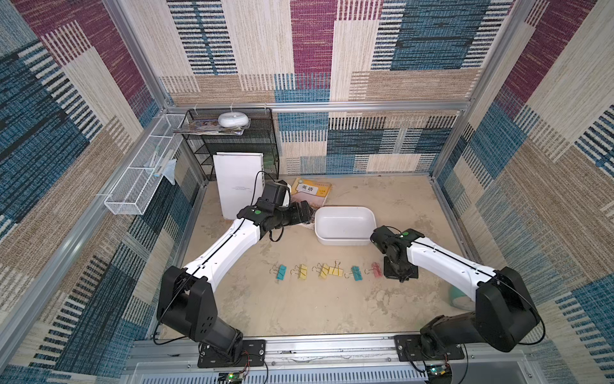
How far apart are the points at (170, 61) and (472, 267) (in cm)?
106.6
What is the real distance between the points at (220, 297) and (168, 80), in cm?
80.2
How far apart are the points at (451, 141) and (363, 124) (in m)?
0.405
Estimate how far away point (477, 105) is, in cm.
94.9
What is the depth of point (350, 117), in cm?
102.7
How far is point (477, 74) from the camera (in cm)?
88.8
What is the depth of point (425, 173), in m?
1.262
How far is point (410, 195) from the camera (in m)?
1.159
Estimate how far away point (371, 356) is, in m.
0.741
